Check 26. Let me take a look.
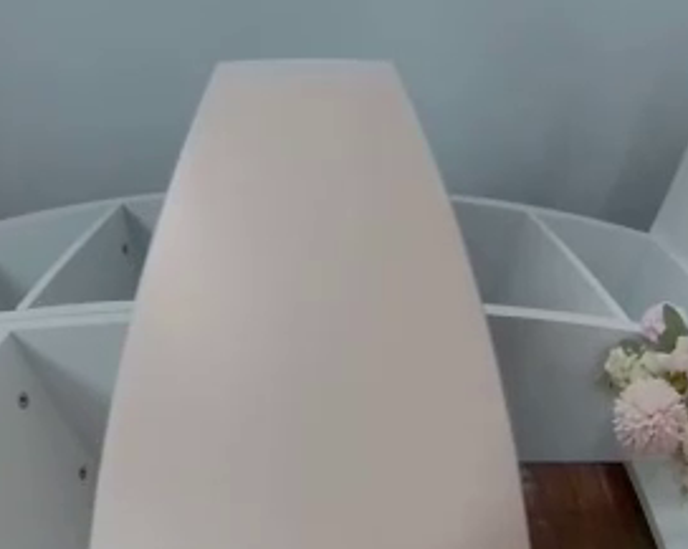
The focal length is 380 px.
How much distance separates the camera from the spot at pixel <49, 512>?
25.9 cm
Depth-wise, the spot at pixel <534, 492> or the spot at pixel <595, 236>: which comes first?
the spot at pixel <534, 492>
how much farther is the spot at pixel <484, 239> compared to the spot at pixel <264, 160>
47.3 cm
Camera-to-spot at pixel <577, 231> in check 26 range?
58.6 cm
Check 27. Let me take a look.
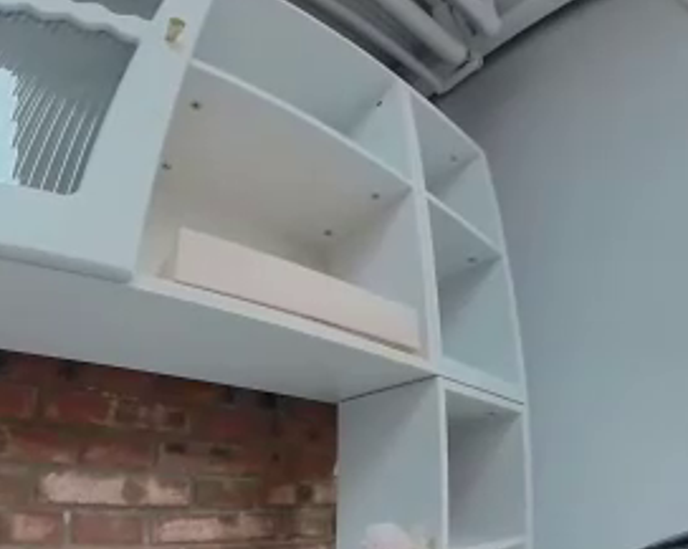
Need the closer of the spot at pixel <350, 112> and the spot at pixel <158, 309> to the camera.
the spot at pixel <158, 309>
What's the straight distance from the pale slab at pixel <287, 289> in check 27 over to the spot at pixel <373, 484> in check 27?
34.6 cm
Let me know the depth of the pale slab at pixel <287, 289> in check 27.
40.0 cm
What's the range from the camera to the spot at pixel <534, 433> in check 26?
41.0 cm
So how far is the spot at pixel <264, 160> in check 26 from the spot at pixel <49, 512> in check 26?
39.3 cm
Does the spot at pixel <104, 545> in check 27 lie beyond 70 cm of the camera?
no
